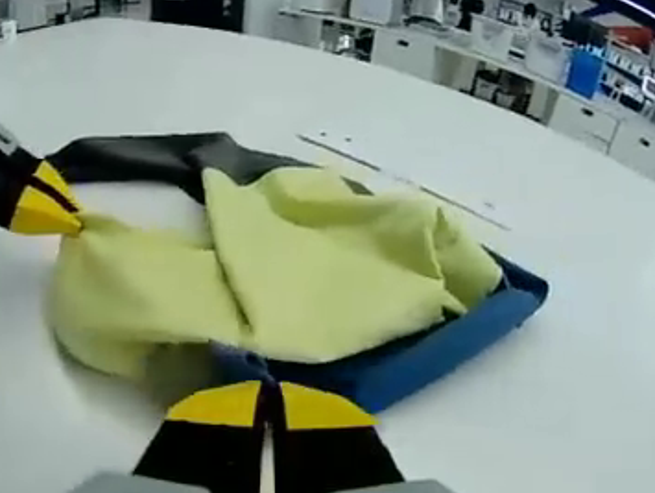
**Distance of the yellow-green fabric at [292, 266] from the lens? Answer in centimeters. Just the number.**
25

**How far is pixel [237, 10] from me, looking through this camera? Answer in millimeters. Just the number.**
2282

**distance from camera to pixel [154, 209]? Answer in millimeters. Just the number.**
315

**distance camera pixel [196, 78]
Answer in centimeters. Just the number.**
65

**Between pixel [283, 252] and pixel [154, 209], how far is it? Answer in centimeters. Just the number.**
14

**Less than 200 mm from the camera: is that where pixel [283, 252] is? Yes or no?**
No

